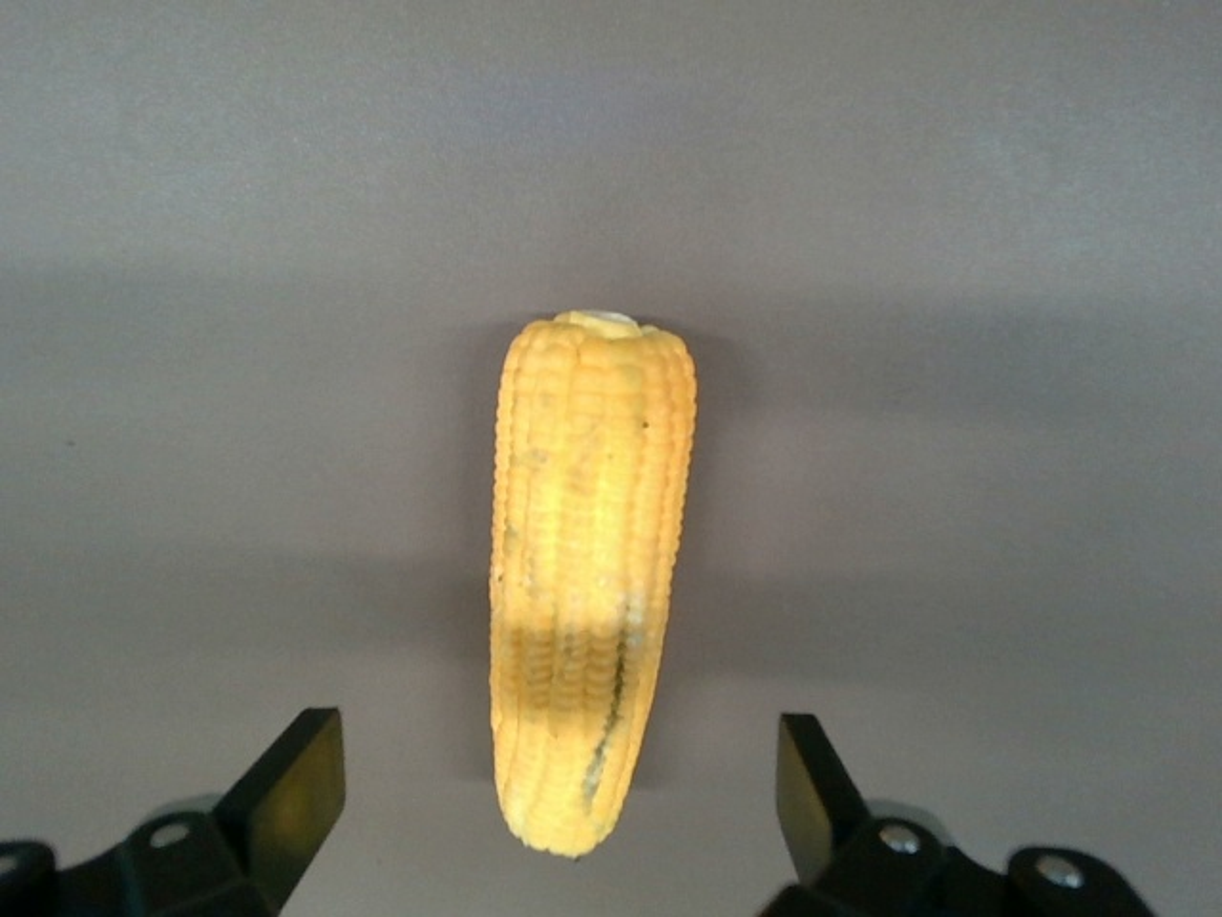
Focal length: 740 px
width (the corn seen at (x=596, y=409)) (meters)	0.05
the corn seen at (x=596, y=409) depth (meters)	0.17
